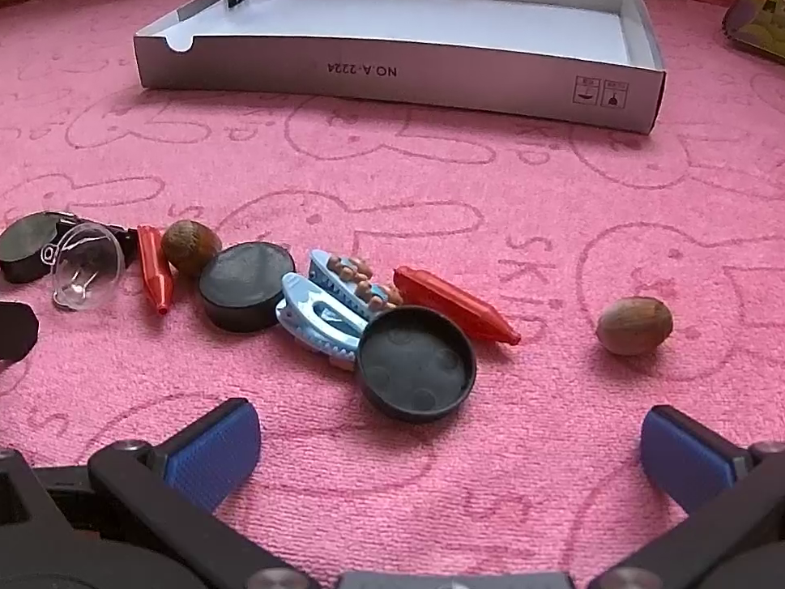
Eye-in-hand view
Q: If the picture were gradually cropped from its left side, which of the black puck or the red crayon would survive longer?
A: the red crayon
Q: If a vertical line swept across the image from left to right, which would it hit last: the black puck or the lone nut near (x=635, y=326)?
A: the lone nut
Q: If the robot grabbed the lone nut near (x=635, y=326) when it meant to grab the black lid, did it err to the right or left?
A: right
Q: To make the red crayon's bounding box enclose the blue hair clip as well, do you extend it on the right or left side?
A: left
